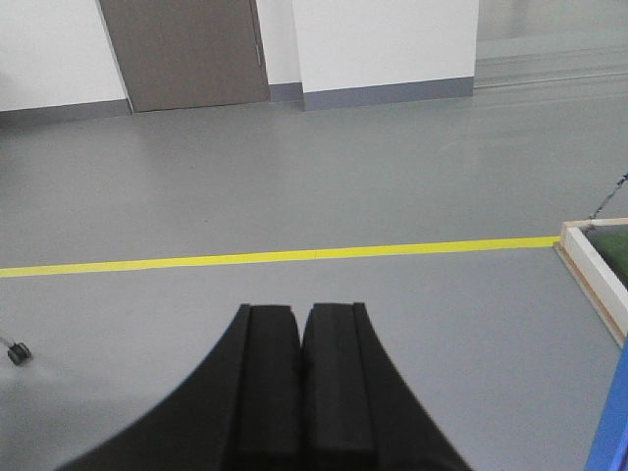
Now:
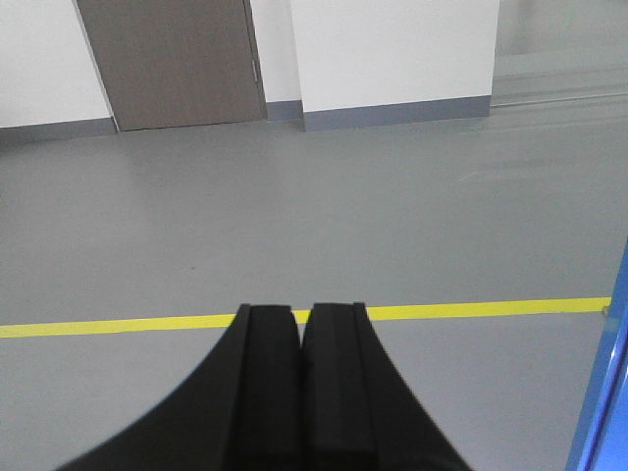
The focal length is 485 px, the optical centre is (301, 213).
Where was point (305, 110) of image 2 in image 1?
[305, 91]
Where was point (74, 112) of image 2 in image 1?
[91, 94]
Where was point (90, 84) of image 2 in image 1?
[107, 68]
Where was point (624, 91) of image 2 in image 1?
[597, 73]
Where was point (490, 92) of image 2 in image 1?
[473, 74]
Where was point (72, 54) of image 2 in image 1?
[90, 40]
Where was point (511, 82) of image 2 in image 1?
[493, 65]
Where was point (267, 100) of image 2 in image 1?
[270, 82]
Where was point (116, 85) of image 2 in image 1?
[131, 69]
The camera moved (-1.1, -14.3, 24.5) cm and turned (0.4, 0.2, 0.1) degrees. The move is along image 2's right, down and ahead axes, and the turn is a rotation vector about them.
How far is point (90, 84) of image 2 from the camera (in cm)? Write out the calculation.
Match in image 1: (107, 68)
Lens distortion: small
Corrected for the turn = (107, 68) rotated by (-0.4, -0.2, -0.1) degrees = (105, 72)
Disparity in x = 105 - 90 = 15 px
Pixels from centre = 105 - 301 = -196 px
Depth = (focal length * move right - pixels from centre * move ahead) / disparity = (485 * (-1.1) - (-196) * 24.5) / 15 = (-533.5 - (-4802)) / 15 = 4268.5 / 15 = 284.6 cm
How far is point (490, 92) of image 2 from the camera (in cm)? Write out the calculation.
Match in image 1: (473, 74)
Lens distortion: small
Corrected for the turn = (473, 74) rotated by (-0.4, -0.2, -0.1) degrees = (471, 78)
Disparity in x = 471 - 490 = -19 px
Pixels from centre = 471 - 301 = 170 px
Depth = (focal length * move right - pixels from centre * move ahead) / disparity = (485 * (-1.1) - 170 * 24.5) / (-19) = (-533.5 - 4165) / (-19) = -4698.5 / (-19) = 247.3 cm
